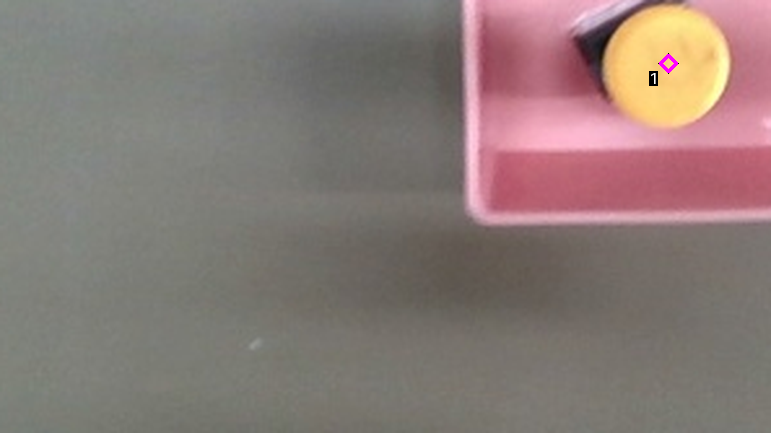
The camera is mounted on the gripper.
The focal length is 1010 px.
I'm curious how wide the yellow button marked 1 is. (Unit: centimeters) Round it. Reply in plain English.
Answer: The true width of the yellow button marked 1 is 4cm.
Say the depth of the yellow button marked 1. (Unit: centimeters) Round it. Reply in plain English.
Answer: The distance from the camera to the yellow button marked 1 is 32cm.
